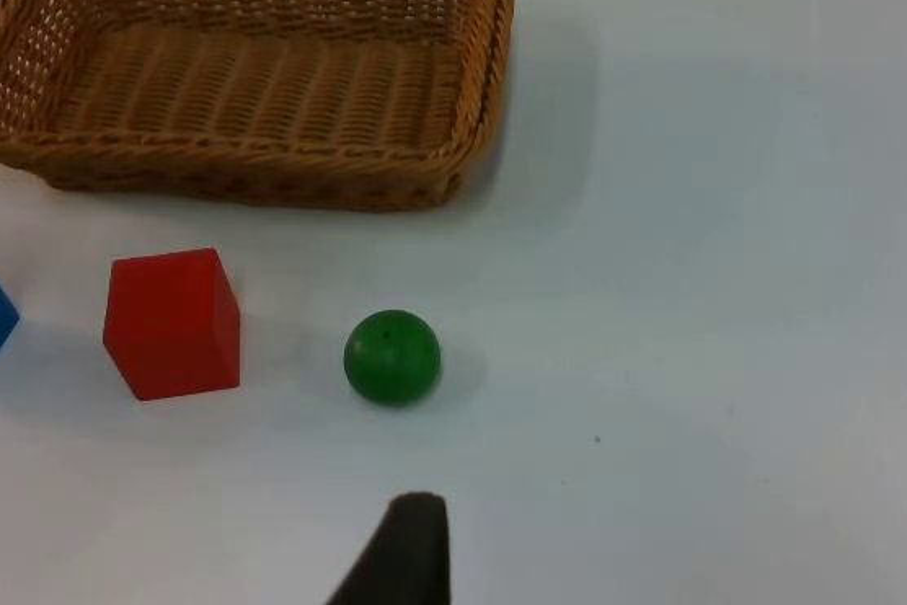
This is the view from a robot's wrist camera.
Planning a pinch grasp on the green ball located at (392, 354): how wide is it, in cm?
Roughly 4.4 cm.
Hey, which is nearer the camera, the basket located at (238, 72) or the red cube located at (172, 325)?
The red cube.
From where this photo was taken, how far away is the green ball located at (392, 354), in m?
Roughly 0.437 m.
